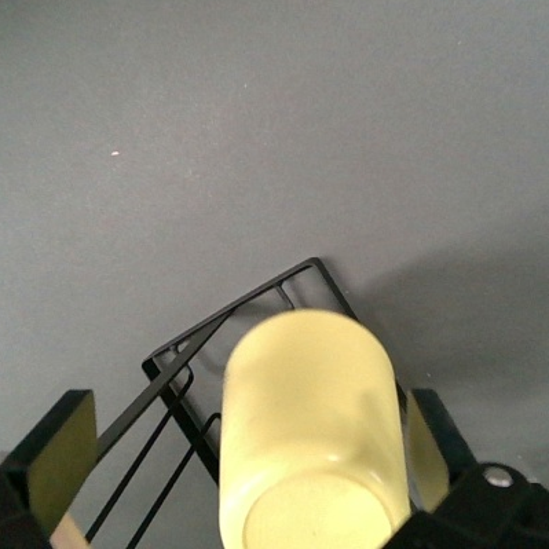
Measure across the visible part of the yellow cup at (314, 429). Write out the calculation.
Actual span ≈ 6.1 cm
Opposite edges: (222, 429), (399, 429)
Span in pixels = 399 − 222 = 177 px
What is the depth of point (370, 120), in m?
0.284
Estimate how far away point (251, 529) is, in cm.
15.8
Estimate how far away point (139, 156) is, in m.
0.319
